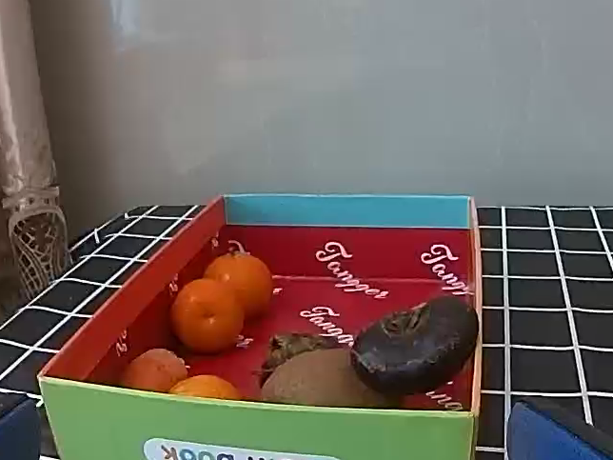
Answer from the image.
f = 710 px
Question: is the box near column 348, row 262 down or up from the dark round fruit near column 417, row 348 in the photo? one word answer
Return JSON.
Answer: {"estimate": "up"}

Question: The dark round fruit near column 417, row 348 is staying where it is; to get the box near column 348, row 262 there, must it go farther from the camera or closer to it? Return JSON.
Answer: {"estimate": "closer"}

